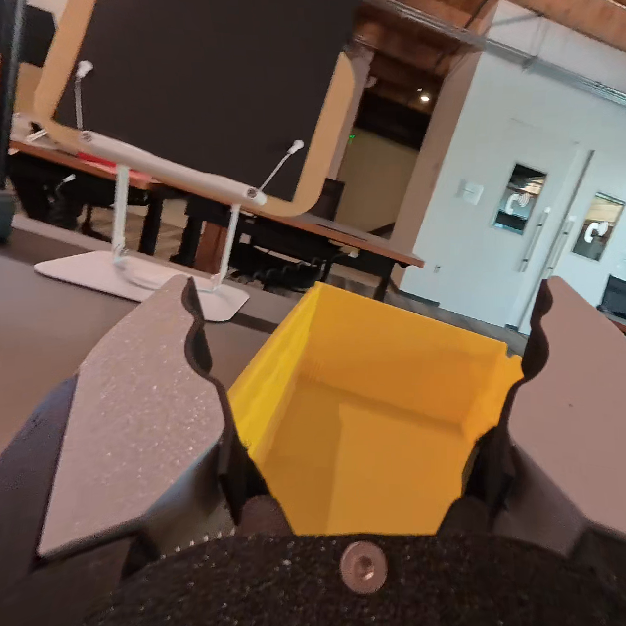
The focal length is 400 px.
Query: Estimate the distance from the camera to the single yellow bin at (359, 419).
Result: 37.6 cm
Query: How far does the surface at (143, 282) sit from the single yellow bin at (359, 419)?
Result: 33.6 cm
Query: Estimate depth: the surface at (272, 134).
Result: 50.2 cm
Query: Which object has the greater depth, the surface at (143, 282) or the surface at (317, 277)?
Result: the surface at (317, 277)
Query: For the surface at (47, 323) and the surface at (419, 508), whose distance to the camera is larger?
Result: the surface at (47, 323)
